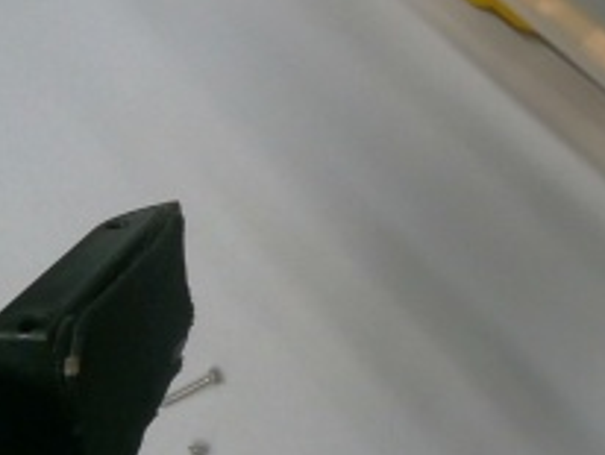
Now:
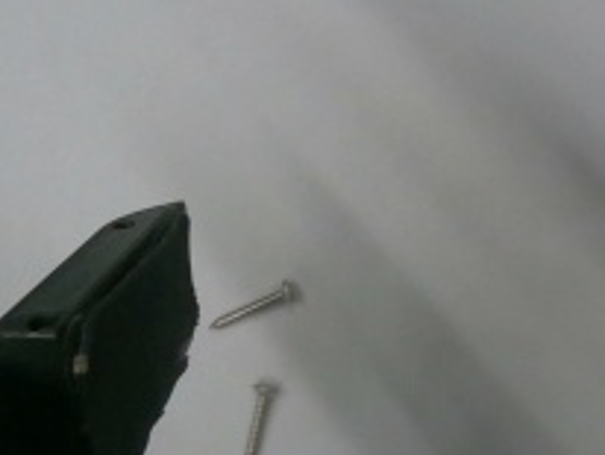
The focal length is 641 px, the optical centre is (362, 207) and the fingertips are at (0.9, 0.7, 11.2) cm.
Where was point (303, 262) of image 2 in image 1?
[226, 354]
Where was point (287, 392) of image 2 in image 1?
[217, 451]
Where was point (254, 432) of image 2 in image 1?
out of view
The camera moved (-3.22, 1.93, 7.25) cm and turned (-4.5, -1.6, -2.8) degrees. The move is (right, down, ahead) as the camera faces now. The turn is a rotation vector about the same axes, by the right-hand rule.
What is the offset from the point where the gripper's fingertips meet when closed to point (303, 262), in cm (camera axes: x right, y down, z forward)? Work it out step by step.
Same point in image 1: (226, 354)
Lens distortion: small
With the camera's turn undone = (226, 354) rotated by (4.5, 1.6, 2.8) degrees = (241, 295)
Shift in x = 241 - 303 = -62 px
Pixels from centre = 241 - 362 = -121 px
Depth = (focal length * move right - pixels from centre * move ahead) / shift = (641 * (-3.22) - (-121) * 7.25) / (-62) = (-2064.02 - (-877.25)) / (-62) = -1186.77 / (-62) = 19.1 cm
Right of the camera = (x - centre x) * depth / focal length = (303 - 362) * 19.1 / 641 = -1.8 cm
Down from the camera = (y - centre y) * depth / focal length = (262 - 207) * 19.1 / 641 = 1.6 cm
From the fingertips = (right, down, depth) - fingertips = (-1.8, 1.6, 19.1) - (0.9, 0.7, 11.2) = (-2.7, 0.9, 7.9) cm
Would closing now pinch that exact spot? no
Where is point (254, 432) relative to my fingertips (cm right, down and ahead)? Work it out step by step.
Same point in image 1: out of view, so can't triangulate
Depth: about 16.9 cm
Right of the camera = (x - centre x) * depth / focal length = (254 - 362) * 16.9 / 641 = -2.8 cm
Down from the camera = (y - centre y) * depth / focal length = (432 - 207) * 16.9 / 641 = 5.9 cm
From the fingertips = (right, down, depth) - fingertips = (-2.8, 5.9, 16.9) - (0.9, 0.7, 11.2) = (-3.7, 5.2, 5.7) cm
Would closing now pinch that exact spot? no
